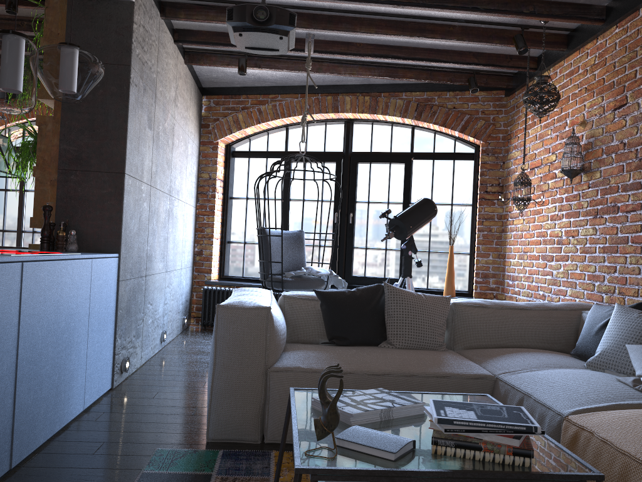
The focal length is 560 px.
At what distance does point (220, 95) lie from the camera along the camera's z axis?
634 centimetres

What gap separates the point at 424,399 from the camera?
200 cm

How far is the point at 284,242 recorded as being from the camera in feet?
15.7

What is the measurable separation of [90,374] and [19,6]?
9.36ft

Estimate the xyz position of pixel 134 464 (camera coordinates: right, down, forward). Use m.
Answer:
(-0.77, 0.91, 2.31)

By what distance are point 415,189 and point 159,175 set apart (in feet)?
132

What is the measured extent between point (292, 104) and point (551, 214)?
298 centimetres

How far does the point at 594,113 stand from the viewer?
4023 mm

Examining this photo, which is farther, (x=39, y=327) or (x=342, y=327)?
(x=342, y=327)

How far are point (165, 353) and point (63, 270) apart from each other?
226 cm

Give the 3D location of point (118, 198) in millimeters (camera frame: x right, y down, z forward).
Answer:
(-1257, -285, 3447)

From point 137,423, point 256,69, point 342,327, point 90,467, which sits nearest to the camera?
point 90,467

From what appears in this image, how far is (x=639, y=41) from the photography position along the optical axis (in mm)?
3544

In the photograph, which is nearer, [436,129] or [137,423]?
[137,423]

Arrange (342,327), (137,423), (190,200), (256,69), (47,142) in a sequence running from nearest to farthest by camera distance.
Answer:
1. (137,423)
2. (342,327)
3. (47,142)
4. (256,69)
5. (190,200)

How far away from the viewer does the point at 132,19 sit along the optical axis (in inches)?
136

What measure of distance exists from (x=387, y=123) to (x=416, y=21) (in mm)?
1922

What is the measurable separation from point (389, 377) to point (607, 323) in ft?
4.02

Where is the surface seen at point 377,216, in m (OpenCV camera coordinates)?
(4.47, -2.23, 43.78)

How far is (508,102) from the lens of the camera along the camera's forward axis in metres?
5.60

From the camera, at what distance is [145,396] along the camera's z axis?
3318 millimetres

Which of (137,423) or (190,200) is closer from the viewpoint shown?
(137,423)

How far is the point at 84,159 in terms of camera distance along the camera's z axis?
135 inches
